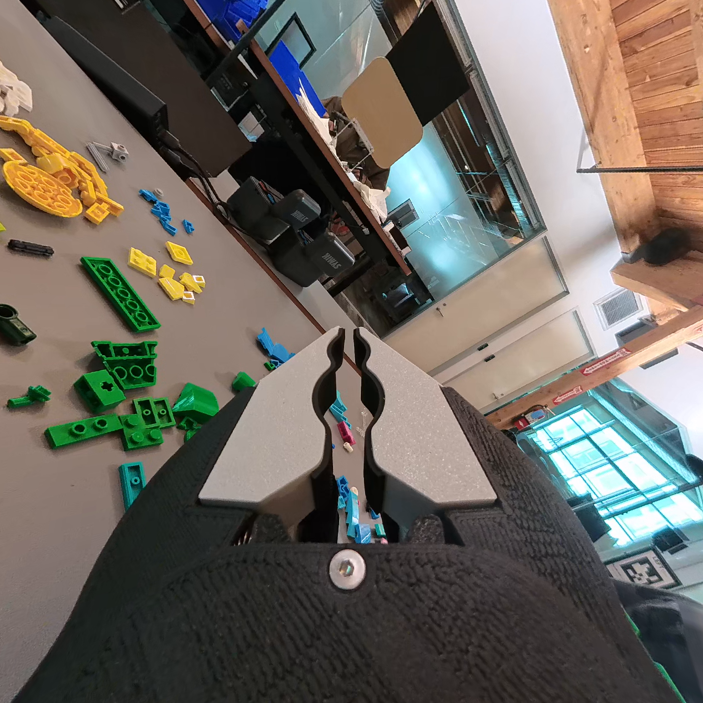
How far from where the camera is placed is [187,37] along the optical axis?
1.263m

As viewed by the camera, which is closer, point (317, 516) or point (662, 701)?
point (662, 701)

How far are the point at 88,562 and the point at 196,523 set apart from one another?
83mm

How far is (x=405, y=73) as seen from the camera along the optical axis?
48.66 inches

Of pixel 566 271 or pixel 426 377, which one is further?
pixel 566 271

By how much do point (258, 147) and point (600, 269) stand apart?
14.213 feet

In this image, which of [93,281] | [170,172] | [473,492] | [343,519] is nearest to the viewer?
[473,492]

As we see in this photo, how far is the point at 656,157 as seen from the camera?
3.145m

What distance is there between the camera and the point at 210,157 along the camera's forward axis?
0.410 meters

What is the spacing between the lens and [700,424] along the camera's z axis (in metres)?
3.501

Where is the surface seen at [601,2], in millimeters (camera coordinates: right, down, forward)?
(2146, -2979, 2690)

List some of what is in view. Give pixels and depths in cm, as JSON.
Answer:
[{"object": "desk", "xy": [44, 525], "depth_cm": 10.0}]

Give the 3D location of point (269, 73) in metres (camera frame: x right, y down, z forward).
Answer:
(-0.323, -1.098, 1.240)

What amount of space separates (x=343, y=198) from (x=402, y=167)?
2.369 meters

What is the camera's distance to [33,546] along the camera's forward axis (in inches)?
3.75

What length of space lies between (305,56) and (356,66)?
4.308ft

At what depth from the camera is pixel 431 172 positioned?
3516mm

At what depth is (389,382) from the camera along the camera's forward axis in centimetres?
9.8
